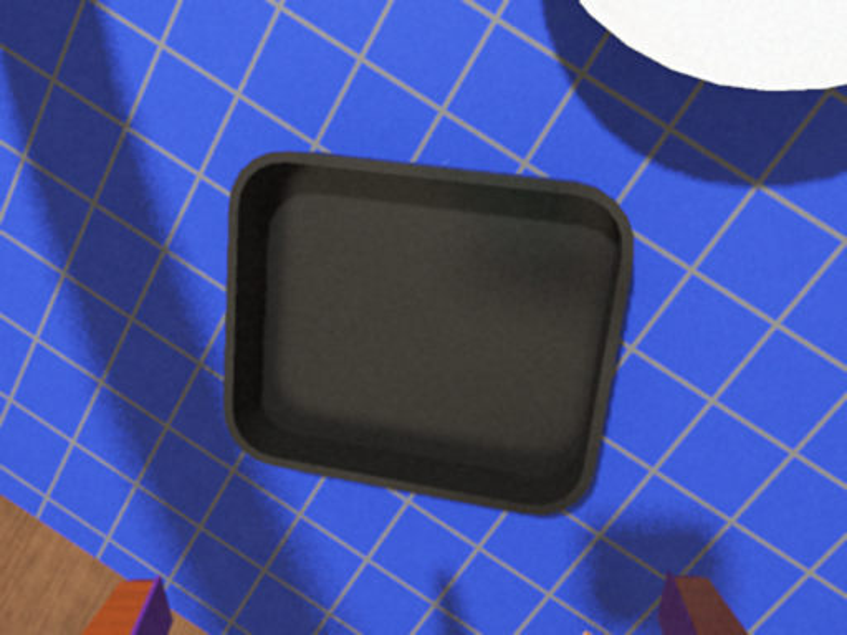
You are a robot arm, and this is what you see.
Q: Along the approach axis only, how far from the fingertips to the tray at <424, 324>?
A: 18.4 cm.
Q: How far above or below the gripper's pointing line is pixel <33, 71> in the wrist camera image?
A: Up 5.5 cm.
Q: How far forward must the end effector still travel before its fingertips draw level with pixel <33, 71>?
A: 24.6 cm.
